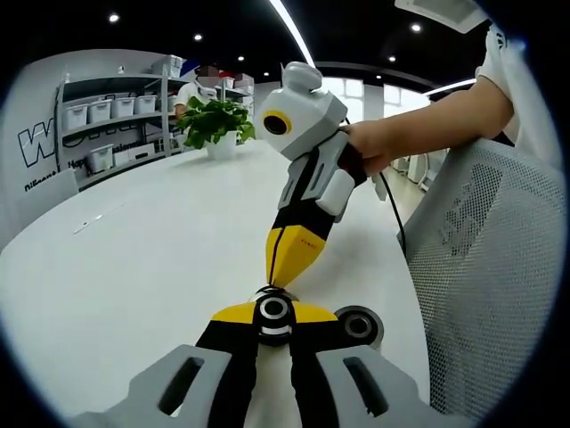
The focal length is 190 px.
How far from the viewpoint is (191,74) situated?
2.556 meters

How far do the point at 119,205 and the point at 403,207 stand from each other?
9.342 ft

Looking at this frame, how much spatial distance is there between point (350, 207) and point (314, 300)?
217mm

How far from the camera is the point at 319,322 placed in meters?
0.083

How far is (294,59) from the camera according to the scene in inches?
139.72

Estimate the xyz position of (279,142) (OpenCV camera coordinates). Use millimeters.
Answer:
(-2, -73, 174)

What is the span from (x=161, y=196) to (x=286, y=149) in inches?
13.94

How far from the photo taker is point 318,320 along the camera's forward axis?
3.34 inches

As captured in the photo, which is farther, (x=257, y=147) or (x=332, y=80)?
(x=332, y=80)

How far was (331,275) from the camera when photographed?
17.8 centimetres

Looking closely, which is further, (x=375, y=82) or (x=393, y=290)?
(x=375, y=82)

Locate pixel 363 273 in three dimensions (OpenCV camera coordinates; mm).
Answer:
(86, 59, 178)

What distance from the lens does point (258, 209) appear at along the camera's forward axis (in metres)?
0.312

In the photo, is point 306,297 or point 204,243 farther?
point 204,243

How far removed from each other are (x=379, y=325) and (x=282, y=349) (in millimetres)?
71

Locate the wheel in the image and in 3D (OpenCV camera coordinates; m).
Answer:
(273, 317), at (-0.005, 0.068, 0.115)

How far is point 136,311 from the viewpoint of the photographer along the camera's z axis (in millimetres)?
120

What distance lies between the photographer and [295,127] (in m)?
0.151
